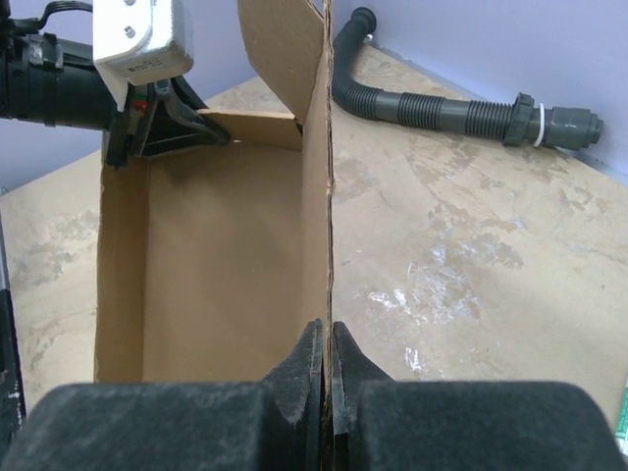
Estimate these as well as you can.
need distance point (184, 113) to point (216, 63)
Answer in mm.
around 522 mm
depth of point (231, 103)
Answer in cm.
around 77.8 cm
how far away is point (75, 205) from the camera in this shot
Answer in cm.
around 66.3 cm
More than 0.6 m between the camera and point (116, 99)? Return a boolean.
false
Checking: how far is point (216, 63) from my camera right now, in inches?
around 30.9 in
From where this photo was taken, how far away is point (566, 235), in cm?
around 46.8 cm
